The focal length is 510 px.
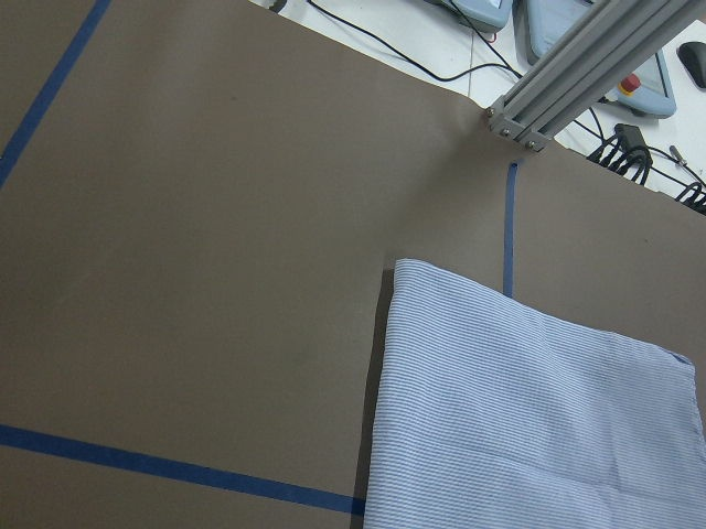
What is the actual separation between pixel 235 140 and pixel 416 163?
0.545 ft

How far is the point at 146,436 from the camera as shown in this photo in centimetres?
30.3

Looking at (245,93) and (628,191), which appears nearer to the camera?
(245,93)

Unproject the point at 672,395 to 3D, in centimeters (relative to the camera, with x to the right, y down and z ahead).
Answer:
(30.3, 12.1, 48.6)

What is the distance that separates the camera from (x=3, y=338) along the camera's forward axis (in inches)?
11.58

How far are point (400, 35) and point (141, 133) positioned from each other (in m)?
0.45

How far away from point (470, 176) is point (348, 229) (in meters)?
0.15

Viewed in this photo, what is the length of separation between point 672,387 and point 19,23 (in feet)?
2.08

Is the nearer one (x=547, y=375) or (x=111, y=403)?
(x=111, y=403)

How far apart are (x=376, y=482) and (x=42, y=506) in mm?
195

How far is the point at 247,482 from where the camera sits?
1.032 feet

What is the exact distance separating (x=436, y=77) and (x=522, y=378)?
1.472 feet

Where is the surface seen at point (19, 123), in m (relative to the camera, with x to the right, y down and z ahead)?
(-0.226, -0.097, 0.345)

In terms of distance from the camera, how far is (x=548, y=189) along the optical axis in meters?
0.53

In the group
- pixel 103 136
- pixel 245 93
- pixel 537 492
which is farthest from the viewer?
pixel 245 93

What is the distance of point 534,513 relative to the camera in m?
0.38

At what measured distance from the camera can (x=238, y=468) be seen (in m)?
0.32

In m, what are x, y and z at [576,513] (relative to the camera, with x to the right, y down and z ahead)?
(0.172, 0.190, 0.395)

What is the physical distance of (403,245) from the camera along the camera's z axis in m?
0.43

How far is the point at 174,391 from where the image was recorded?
318 millimetres

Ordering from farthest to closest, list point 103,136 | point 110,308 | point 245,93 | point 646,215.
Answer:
point 646,215 → point 245,93 → point 103,136 → point 110,308

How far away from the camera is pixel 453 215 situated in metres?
0.47

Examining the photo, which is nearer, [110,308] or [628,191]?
[110,308]
